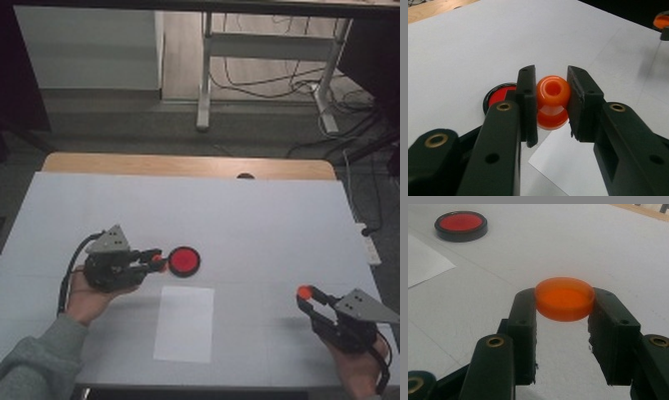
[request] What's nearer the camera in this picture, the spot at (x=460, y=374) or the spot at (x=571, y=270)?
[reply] the spot at (x=460, y=374)
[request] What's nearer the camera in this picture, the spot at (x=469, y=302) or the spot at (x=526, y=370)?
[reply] the spot at (x=526, y=370)
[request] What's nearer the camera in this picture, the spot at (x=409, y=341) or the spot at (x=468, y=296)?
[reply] the spot at (x=409, y=341)
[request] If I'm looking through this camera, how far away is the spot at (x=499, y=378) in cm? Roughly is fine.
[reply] 5 centimeters
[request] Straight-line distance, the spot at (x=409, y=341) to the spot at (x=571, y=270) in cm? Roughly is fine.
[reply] 17 centimeters
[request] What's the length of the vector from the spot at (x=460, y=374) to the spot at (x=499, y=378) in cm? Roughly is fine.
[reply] 2 centimeters
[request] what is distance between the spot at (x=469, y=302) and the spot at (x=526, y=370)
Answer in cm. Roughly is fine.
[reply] 15 centimeters
